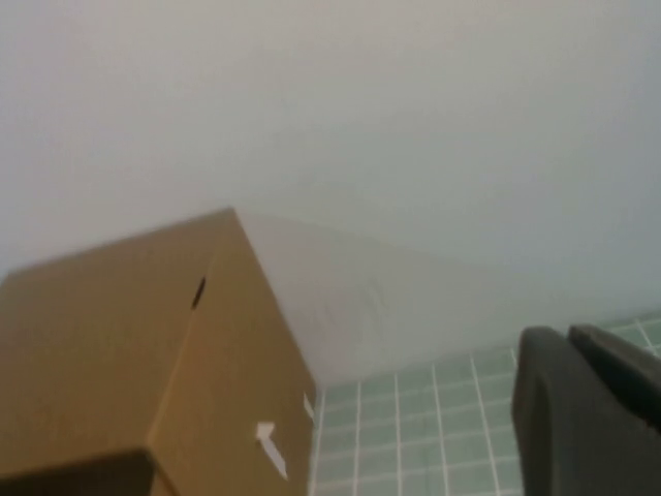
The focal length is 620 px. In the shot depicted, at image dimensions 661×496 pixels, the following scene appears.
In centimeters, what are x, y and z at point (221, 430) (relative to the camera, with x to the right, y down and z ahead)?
(-8.4, 14.6, 52.0)

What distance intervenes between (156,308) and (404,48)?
1.065 ft

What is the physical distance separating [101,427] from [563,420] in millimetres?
423

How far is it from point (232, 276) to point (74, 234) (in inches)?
7.92

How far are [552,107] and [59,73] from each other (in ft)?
1.529

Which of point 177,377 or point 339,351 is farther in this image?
point 339,351

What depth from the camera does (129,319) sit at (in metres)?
0.565

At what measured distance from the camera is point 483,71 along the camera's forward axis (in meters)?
0.574

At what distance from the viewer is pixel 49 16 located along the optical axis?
566 millimetres

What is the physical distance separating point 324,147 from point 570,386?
558mm

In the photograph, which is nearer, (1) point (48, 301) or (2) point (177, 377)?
(2) point (177, 377)

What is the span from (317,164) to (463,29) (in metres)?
0.187

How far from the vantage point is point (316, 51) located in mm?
571

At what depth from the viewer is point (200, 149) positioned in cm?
63.3

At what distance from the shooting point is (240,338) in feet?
2.010

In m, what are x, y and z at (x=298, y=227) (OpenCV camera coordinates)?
(-0.026, -0.030, 0.683)

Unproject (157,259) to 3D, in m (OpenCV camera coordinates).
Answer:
(-0.173, 0.005, 0.655)

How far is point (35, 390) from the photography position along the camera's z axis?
519 mm

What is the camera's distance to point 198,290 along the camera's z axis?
1.861 feet

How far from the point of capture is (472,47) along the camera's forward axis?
562 mm
